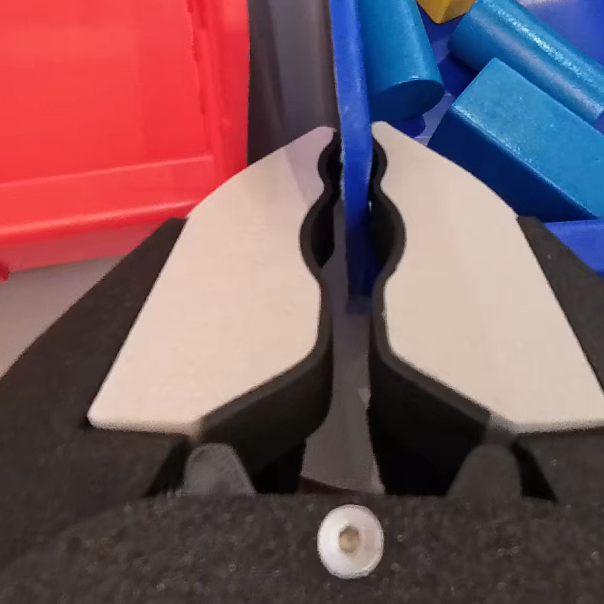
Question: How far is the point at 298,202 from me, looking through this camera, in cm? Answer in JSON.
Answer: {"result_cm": 9.8}

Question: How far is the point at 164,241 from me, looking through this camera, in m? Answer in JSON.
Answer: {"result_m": 0.092}

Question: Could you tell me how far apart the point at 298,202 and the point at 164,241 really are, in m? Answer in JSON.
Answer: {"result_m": 0.024}

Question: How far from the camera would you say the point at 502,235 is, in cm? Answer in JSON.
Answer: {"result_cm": 8.8}

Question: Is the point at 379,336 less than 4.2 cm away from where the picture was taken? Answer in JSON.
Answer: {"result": false}

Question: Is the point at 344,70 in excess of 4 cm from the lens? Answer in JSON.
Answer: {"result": true}

